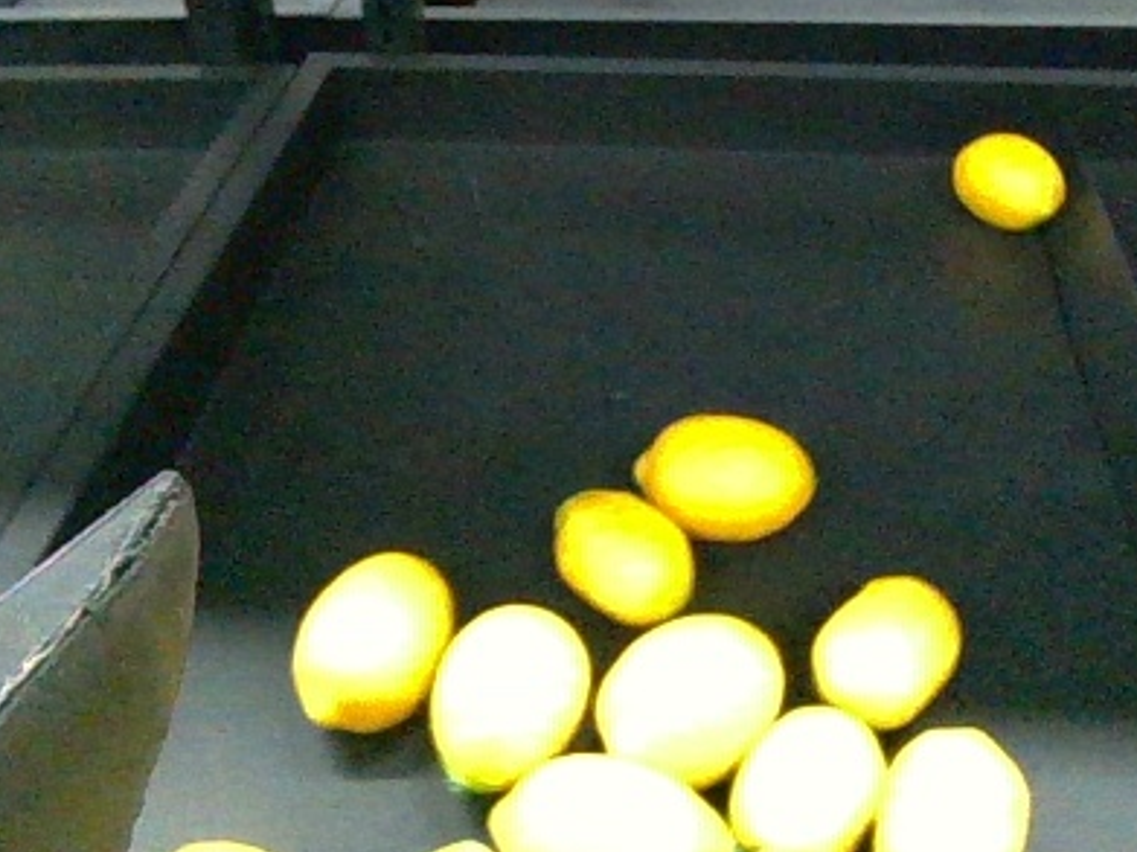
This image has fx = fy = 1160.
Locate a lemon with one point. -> x=1010, y=175
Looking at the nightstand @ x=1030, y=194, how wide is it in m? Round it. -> nightstand not visible
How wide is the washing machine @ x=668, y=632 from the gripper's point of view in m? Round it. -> not in the image
